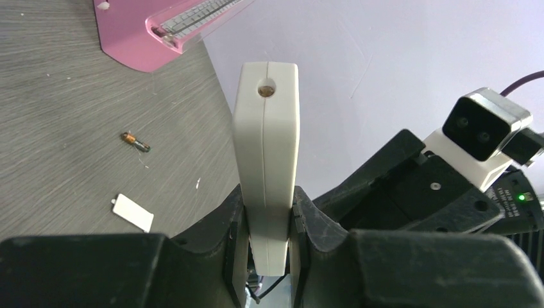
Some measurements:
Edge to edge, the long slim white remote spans 0.8 in.
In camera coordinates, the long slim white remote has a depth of 3.3 in.
